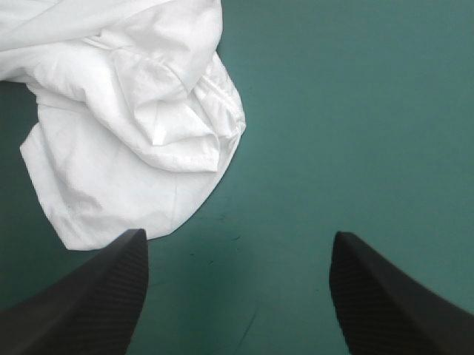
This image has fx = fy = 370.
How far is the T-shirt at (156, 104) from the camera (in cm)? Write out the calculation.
True span ~ 19.7 cm
Edge pixels: (33, 127), (236, 90)
Span in pixels = sqrt((236 - 33)**2 + (127 - 90)**2) = 206 px
Distance = focal length * true span / span in pixels = 370 * 19.7 / 206 = 35.4 cm
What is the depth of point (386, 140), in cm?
38.1
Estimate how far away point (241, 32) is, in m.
0.396
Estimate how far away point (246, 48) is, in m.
0.392
